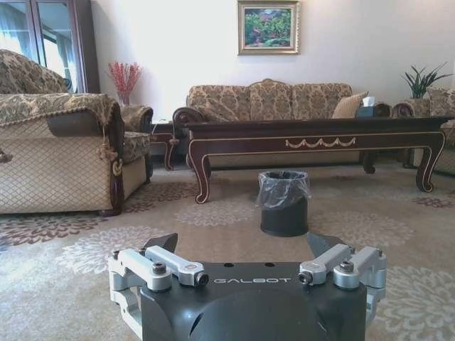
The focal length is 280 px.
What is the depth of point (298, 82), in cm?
371.8
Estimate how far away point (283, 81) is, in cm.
370.7
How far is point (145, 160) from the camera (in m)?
2.28
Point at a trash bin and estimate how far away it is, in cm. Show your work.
Location: (283, 197)
Endpoints: (257, 203), (307, 203)
Apparent size = 307 - 257 = 50 px
Real size: about 22.5 cm
Depth = focal length * real size / apparent size = 280 * 22.5 / 50 = 126.0 cm
